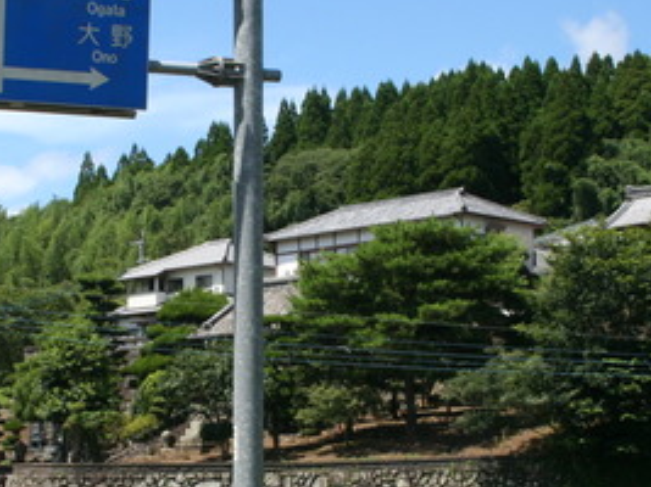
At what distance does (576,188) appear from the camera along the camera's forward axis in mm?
64335

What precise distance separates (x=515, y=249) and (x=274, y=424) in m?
8.69

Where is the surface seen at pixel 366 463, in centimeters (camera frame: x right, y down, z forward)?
(110, 588, 3352)

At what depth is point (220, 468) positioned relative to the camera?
34088 mm

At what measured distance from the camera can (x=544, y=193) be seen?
228 feet

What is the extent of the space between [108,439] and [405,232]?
13.0 metres

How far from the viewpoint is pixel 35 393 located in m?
41.8

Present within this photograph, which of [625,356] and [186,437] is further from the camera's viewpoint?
[186,437]

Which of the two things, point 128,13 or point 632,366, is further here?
point 632,366

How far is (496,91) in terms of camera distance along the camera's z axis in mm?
80132

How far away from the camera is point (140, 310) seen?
65.0 m

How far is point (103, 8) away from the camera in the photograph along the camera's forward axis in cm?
938

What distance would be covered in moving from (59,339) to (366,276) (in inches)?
445

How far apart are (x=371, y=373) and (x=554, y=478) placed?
5.94 m

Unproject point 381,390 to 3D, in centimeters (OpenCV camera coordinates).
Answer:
(164, 437, 3737)

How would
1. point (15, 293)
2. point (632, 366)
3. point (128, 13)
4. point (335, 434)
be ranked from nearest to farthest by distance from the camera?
point (128, 13) → point (632, 366) → point (335, 434) → point (15, 293)

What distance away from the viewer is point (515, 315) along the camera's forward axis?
1489 inches

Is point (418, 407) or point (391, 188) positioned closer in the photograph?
point (418, 407)

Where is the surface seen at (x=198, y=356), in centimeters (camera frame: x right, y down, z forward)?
(-386, 345, 3811)

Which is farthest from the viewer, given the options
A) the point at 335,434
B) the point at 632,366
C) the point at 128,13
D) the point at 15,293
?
the point at 15,293

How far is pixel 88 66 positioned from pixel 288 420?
95.7 feet

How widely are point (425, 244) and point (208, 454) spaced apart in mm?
9732

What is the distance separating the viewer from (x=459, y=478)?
108 feet
